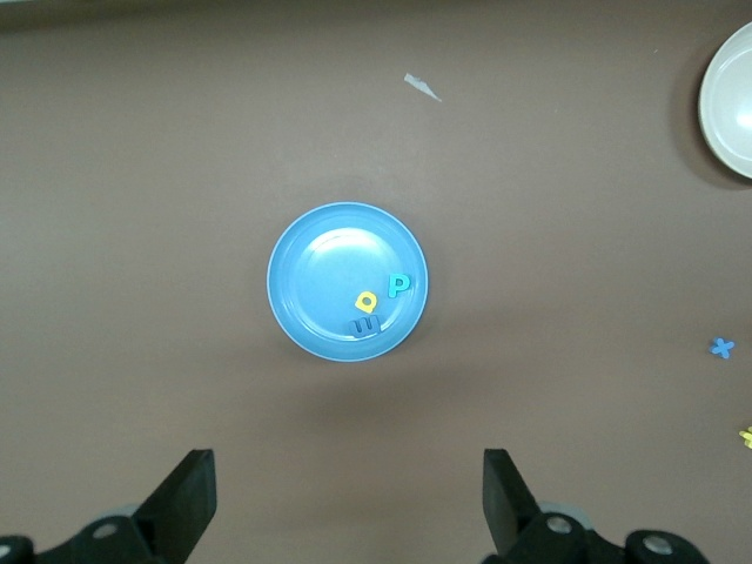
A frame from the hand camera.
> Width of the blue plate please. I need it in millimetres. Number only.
198
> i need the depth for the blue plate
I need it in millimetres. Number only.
575
